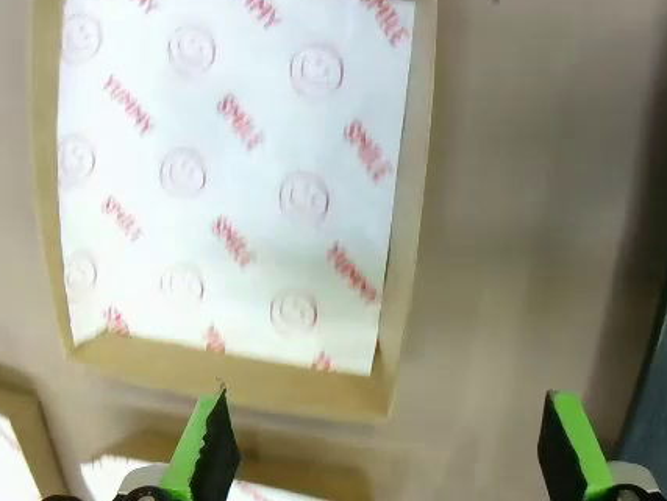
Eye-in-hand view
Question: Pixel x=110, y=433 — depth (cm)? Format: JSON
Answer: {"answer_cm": 26.2}

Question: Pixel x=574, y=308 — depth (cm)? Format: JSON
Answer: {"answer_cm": 19.2}

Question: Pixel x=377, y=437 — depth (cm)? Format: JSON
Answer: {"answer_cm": 22.9}

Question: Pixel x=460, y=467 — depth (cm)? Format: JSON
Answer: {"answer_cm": 22.8}

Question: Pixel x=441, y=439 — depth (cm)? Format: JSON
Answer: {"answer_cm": 22.4}

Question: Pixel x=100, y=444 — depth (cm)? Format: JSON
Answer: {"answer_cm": 26.7}

